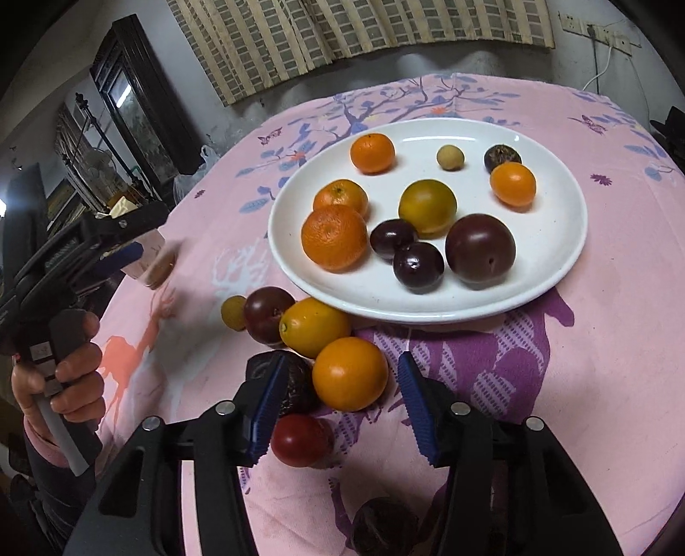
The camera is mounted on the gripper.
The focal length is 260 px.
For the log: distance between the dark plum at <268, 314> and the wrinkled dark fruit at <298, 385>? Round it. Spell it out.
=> two inches
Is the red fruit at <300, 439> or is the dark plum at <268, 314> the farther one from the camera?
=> the dark plum
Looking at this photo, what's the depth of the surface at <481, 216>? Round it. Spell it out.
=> five inches
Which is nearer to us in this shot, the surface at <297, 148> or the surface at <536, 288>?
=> the surface at <536, 288>
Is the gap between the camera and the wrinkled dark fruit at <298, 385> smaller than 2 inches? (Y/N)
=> N
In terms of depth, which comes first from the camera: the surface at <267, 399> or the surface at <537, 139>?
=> the surface at <267, 399>
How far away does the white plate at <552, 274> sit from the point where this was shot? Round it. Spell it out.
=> four inches
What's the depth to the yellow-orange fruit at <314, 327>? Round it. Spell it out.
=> five inches
